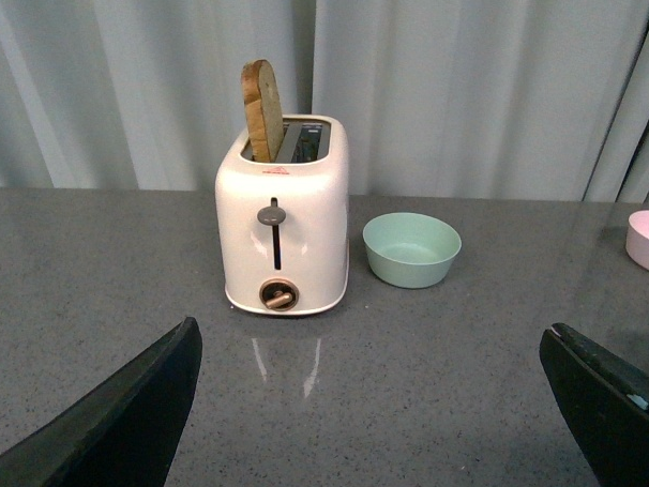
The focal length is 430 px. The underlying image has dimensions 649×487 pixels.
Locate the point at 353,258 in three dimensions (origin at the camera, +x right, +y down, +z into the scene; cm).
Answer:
(3.9, 2.0, 56.3)

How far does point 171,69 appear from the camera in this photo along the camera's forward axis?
633 mm

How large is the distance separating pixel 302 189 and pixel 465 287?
0.254 metres

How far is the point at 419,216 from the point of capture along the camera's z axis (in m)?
0.574

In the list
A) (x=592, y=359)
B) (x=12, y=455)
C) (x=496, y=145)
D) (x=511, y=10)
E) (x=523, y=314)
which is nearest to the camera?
(x=12, y=455)

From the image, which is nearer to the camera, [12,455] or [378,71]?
[12,455]

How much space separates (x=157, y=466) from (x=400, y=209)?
2.112ft

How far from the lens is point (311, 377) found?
39.3cm

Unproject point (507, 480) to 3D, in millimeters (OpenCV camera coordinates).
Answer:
(135, 175, 311)

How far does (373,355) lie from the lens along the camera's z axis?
416 mm

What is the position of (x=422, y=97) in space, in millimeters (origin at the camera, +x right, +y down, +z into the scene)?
(146, -217, 635)

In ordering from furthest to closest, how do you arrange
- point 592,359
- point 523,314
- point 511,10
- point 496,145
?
1. point 496,145
2. point 511,10
3. point 523,314
4. point 592,359

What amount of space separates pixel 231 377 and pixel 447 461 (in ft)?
0.645

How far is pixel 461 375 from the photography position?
396 millimetres

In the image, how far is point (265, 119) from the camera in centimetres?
42.6

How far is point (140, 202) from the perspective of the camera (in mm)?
699

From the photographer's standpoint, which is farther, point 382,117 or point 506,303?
point 382,117

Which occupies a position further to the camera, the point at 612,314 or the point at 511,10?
the point at 511,10

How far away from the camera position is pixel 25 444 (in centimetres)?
6.3

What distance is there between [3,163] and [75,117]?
0.557 feet

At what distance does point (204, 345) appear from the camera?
1.397ft

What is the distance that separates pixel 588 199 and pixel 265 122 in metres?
0.612

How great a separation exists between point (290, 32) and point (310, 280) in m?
0.368
